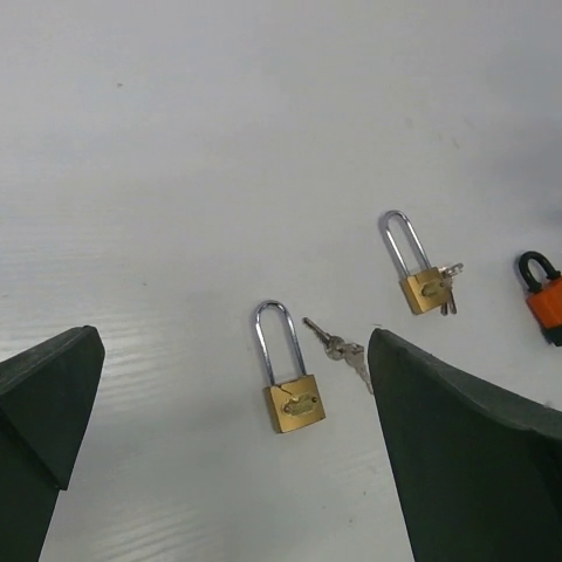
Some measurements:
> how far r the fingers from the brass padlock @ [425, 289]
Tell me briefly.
Around 20.2 centimetres to the brass padlock @ [425, 289].
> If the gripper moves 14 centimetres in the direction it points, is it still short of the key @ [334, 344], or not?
nope
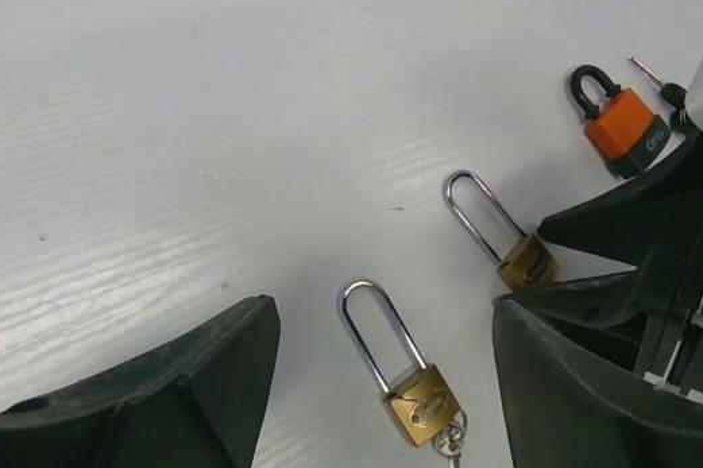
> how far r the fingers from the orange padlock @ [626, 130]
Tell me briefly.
Around 23.9 centimetres to the orange padlock @ [626, 130].
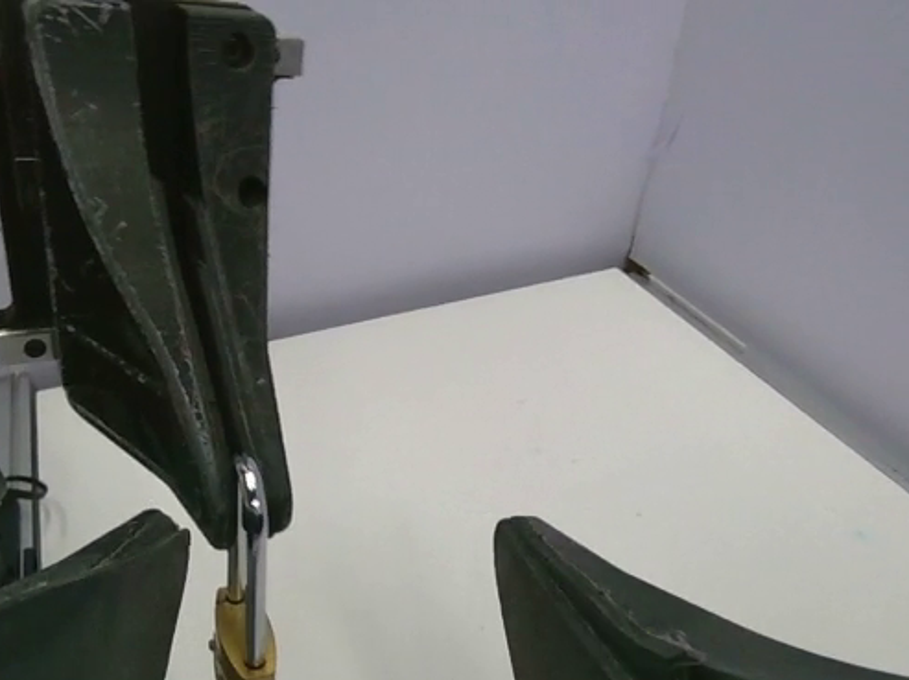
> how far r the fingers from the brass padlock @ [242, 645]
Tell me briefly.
Around 4.1 centimetres to the brass padlock @ [242, 645].
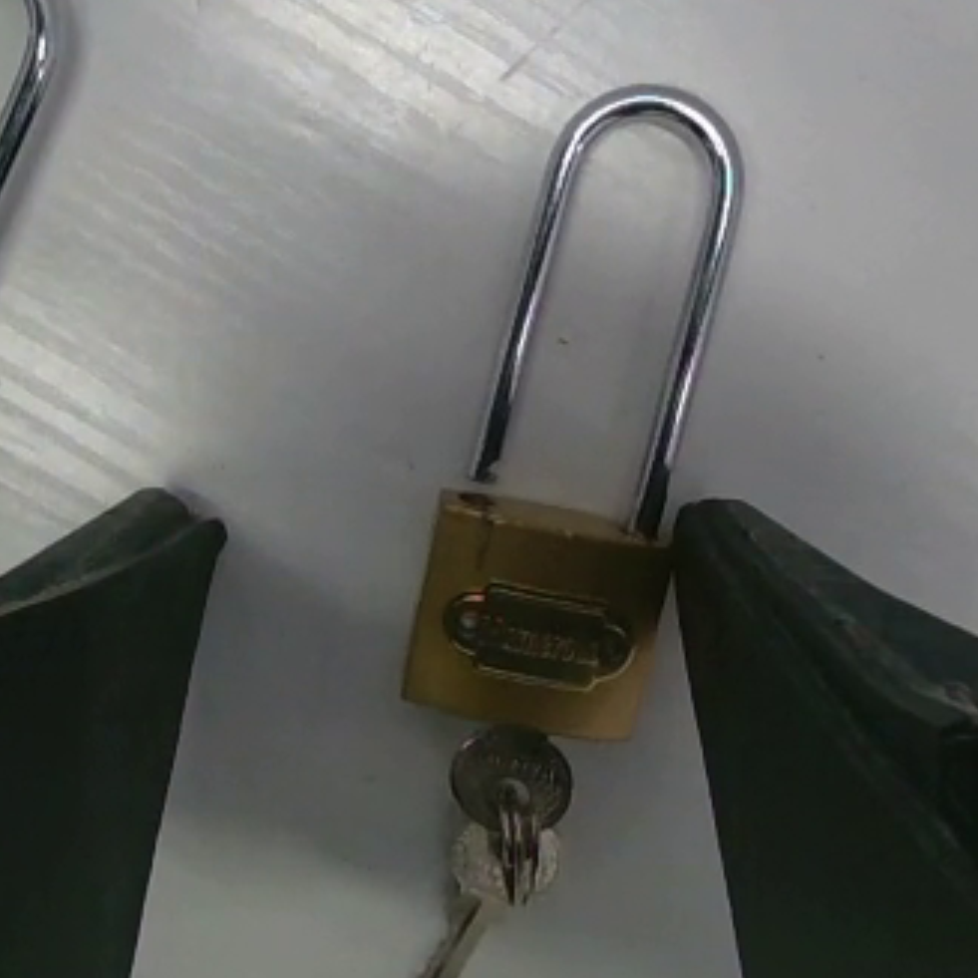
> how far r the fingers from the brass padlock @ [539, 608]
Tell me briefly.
Around 1.7 centimetres to the brass padlock @ [539, 608].
